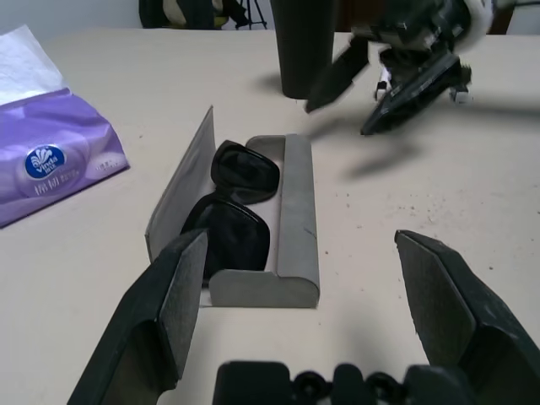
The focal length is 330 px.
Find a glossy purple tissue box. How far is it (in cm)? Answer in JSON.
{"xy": [61, 148], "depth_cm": 25.1}
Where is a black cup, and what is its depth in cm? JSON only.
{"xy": [305, 23], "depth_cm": 34.2}
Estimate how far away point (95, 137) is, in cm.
26.8
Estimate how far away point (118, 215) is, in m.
0.249
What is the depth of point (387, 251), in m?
0.197
